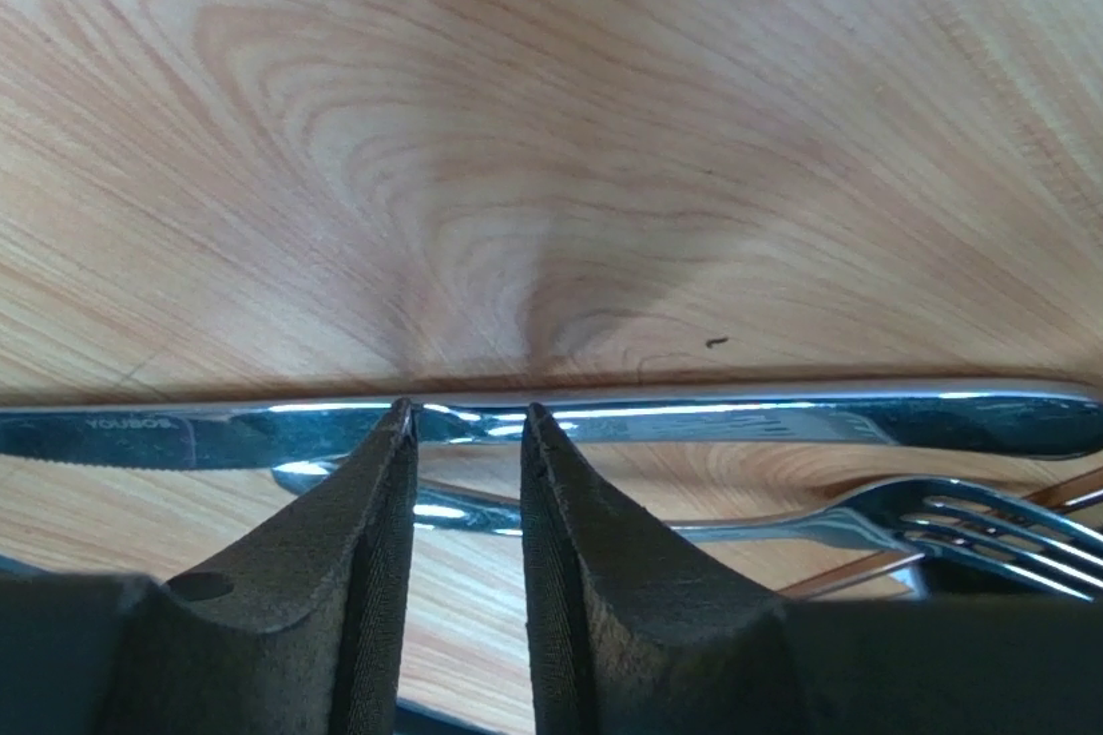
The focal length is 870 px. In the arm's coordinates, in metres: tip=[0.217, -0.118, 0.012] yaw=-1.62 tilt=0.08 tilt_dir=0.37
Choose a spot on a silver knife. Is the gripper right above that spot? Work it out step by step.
Silver knife: at (1003, 417)
Going straight down, the gripper lands at: (469, 386)
Offset right in the image ~ 0.091 m
Offset up in the image ~ 0.002 m
Image right, in the arm's axes = (cos(yaw), sin(yaw)) = (cos(-1.62), sin(-1.62)) = (-0.049, -0.999)
Image up, in the arm's axes = (-sin(yaw), cos(yaw)) = (0.999, -0.049)
Move = offset right * image right + offset up * image up = 0.091 * (-0.049, -0.999) + 0.002 * (0.999, -0.049) = (-0.002, -0.091) m
Target = tip + move = (0.217, -0.118) + (-0.002, -0.091) = (0.215, -0.209) m
Length of the move = sqrt((-0.002)**2 + (-0.091)**2) = 0.091 m
Lined up (within 0.02 m)? 0.091 >= 0.02, so no
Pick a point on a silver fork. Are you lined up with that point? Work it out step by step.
Silver fork: at (944, 517)
Going straight down, the gripper lands at: (469, 386)
Offset right in the image ~ 0.094 m
Offset up in the image ~ -0.030 m
Image right, in the arm's axes = (cos(yaw), sin(yaw)) = (cos(-1.62), sin(-1.62)) = (-0.049, -0.999)
Image up, in the arm's axes = (-sin(yaw), cos(yaw)) = (0.999, -0.049)
Move = offset right * image right + offset up * image up = 0.094 * (-0.049, -0.999) + (-0.030) * (0.999, -0.049) = (-0.035, -0.092) m
Target = tip + move = (0.217, -0.118) + (-0.035, -0.092) = (0.182, -0.210) m
Length of the move = sqrt((-0.035)**2 + (-0.092)**2) = 0.098 m
Lined up (within 0.02 m)? 0.098 >= 0.02, so no
